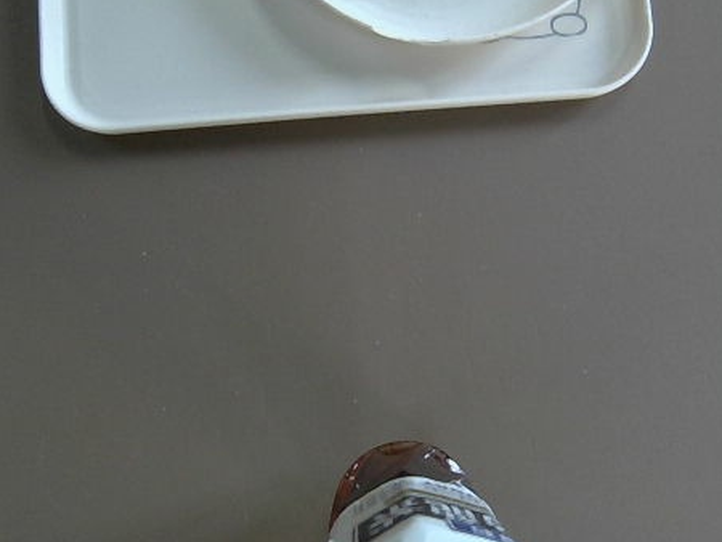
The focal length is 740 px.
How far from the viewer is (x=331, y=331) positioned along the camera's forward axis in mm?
361

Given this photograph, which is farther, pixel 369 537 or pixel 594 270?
pixel 594 270

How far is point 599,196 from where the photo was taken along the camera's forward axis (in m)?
0.365

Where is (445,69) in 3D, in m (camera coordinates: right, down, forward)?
(0.042, -0.100, 0.371)

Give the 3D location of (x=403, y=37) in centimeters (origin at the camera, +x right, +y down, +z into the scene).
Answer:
(2.1, -11.3, 36.4)

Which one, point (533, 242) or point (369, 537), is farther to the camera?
point (533, 242)

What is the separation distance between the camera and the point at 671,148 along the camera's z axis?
0.366m

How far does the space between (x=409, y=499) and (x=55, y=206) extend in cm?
24.2

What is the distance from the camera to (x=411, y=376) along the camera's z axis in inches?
14.07

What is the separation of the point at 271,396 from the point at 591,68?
226 mm

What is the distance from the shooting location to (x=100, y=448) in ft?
1.173

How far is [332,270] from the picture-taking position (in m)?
0.364

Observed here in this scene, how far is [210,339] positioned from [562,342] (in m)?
0.171

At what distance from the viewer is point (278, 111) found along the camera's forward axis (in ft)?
1.210

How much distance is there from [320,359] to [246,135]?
0.385ft

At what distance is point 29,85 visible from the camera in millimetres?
379

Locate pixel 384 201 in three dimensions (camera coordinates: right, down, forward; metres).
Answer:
(0.012, -0.034, 0.368)

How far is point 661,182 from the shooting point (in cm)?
36.5

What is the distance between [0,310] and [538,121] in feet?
0.919

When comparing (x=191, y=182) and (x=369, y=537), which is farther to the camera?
(x=191, y=182)

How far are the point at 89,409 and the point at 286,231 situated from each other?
128 millimetres
